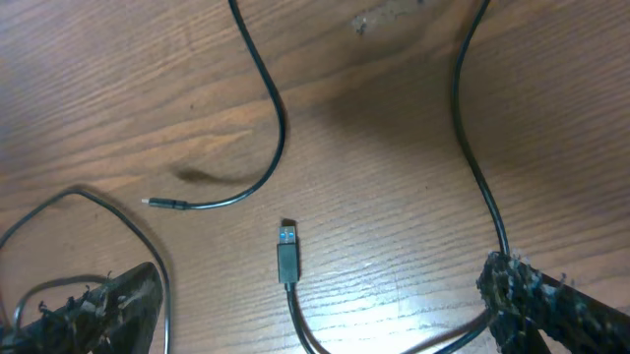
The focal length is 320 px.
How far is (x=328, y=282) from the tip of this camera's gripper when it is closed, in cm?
13.7

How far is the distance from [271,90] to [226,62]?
4.6 centimetres

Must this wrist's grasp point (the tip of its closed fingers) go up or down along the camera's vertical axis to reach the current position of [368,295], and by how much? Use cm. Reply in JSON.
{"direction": "down", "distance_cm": 4.7}

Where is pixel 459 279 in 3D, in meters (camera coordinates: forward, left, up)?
(0.205, -0.095, -0.067)

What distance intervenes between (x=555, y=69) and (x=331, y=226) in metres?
0.175

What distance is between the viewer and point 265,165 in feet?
0.789

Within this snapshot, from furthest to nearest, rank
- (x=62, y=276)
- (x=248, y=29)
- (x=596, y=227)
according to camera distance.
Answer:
1. (x=62, y=276)
2. (x=248, y=29)
3. (x=596, y=227)

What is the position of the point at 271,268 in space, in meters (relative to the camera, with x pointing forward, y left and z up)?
(0.235, 0.030, -0.069)

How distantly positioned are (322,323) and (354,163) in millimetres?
115

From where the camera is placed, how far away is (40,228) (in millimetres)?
289

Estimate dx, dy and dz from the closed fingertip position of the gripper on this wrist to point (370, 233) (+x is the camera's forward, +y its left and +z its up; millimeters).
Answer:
(125, -40, -5)

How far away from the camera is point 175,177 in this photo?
0.258 metres

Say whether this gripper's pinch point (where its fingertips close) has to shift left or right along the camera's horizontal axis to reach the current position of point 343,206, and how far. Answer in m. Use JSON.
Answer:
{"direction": "right", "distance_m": 0.022}

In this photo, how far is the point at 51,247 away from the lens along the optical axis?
28.6 cm

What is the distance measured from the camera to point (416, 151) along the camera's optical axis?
0.215m

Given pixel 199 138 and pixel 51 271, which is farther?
pixel 51 271

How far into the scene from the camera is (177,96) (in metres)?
0.262

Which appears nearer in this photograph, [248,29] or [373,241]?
[373,241]

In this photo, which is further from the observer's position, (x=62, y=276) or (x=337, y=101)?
(x=62, y=276)

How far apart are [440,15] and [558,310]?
208mm

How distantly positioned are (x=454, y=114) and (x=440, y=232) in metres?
0.078

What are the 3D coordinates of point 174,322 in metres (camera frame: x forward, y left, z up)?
(0.252, 0.109, -0.117)

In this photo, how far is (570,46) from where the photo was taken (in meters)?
0.196

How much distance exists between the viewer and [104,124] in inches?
10.95

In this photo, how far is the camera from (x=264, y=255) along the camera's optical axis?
237 millimetres

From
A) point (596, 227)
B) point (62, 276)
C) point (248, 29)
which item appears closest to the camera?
point (596, 227)

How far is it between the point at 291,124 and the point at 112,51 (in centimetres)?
18.2
